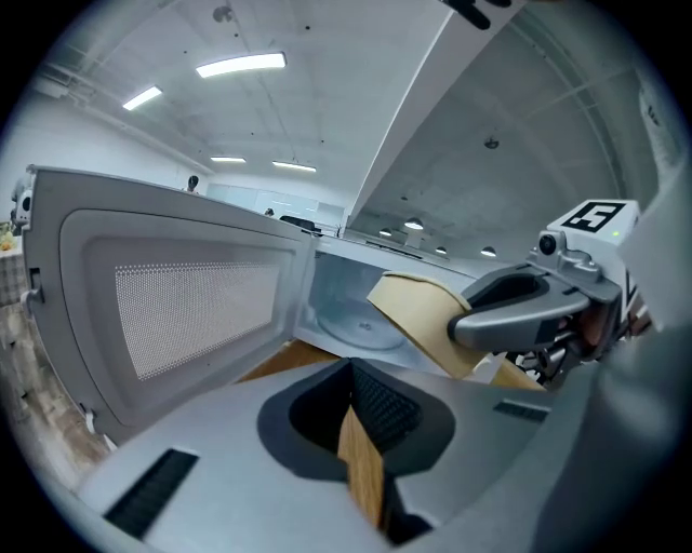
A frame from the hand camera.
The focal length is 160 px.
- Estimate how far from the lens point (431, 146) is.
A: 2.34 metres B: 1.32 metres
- A
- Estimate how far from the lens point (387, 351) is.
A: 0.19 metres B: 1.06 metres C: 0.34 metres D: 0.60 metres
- C
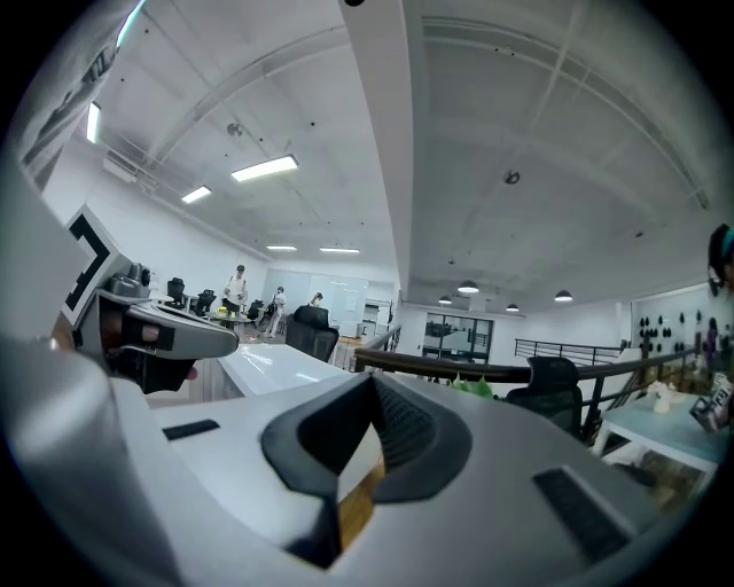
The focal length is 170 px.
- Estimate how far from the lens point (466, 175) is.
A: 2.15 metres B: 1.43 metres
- A
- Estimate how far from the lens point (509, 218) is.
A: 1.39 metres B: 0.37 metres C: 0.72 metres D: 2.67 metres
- D
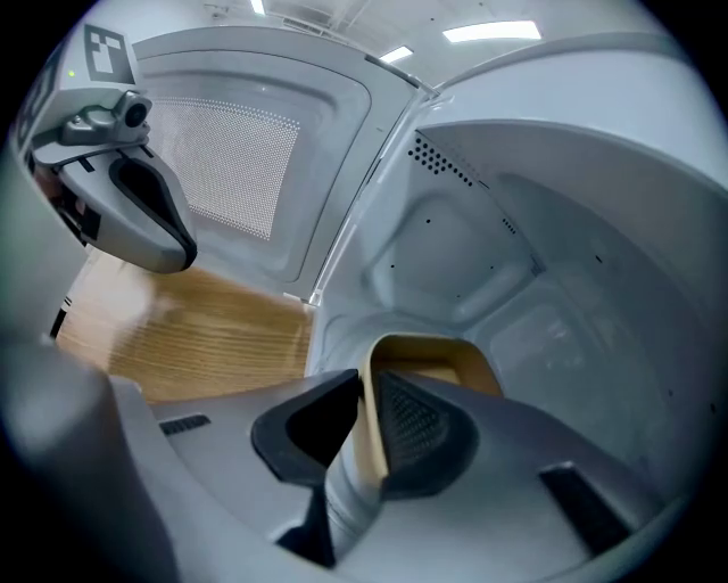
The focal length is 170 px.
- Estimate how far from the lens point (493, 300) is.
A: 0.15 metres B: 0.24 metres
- B
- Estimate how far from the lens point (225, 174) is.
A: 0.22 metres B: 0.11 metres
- B
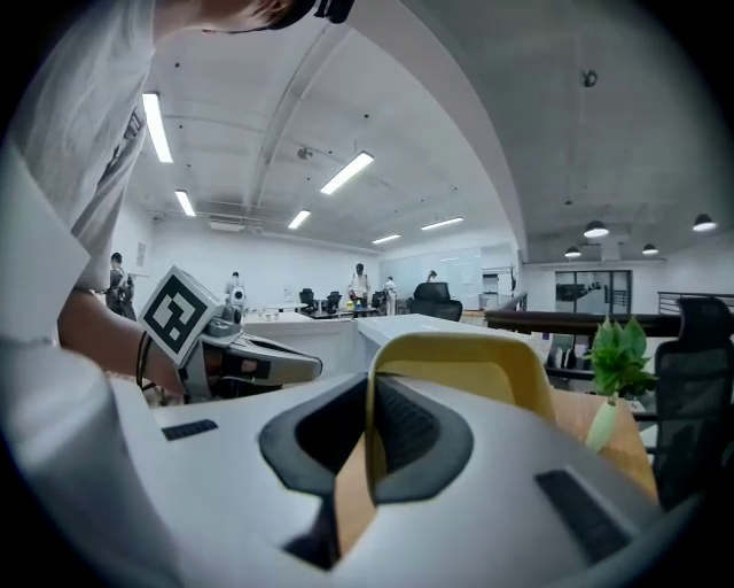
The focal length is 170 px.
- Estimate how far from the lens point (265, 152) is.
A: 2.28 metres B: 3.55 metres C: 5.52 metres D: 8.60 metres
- A
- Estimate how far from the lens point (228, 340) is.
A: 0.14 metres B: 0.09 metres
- A
